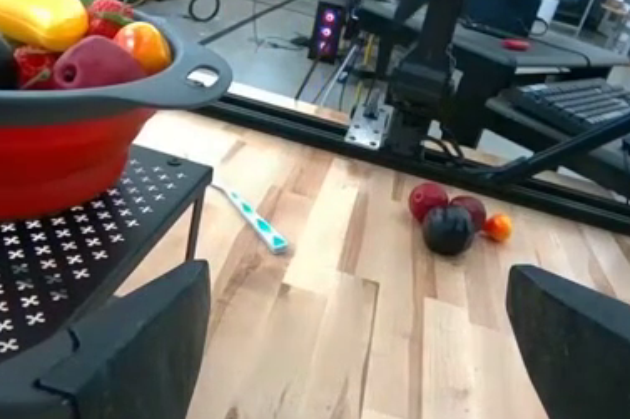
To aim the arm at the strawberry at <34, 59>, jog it 5 inches left and 1 inch up.
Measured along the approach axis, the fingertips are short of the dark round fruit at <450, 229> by 13 inches.
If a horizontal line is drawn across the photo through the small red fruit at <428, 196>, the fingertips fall below it.
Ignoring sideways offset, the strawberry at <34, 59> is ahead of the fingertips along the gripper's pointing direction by 6 inches.
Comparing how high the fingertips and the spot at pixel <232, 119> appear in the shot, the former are lower.
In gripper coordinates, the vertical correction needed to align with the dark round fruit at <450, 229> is 5 inches down.
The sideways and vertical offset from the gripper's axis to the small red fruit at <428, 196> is 4 inches right and 5 inches down.
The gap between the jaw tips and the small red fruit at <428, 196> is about 17 inches.
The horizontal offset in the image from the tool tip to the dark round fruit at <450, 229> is 4 inches right.
